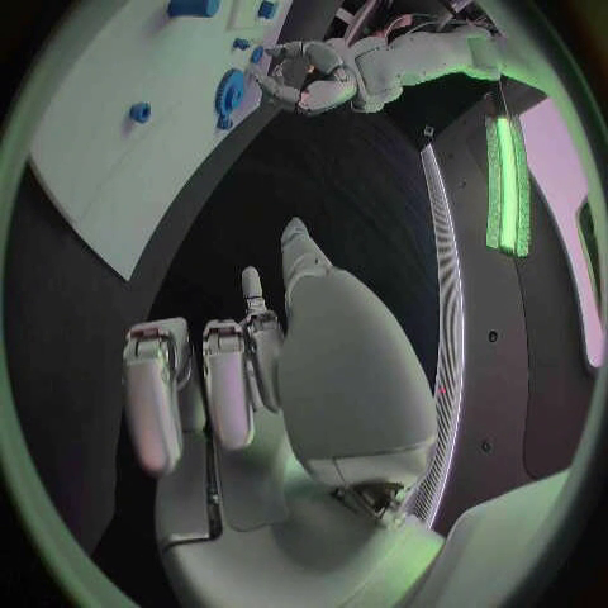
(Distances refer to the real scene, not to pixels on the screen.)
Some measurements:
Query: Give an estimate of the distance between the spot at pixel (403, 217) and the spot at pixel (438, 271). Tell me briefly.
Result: Somewhere around 0.67 meters.
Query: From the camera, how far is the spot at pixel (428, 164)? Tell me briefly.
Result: 1.80 meters.
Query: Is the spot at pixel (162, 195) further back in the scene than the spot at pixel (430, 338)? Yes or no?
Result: no
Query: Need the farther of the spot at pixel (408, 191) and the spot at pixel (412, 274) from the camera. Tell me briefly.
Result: Farther: the spot at pixel (408, 191)
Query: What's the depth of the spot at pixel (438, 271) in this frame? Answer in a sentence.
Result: That's 1.40 meters.
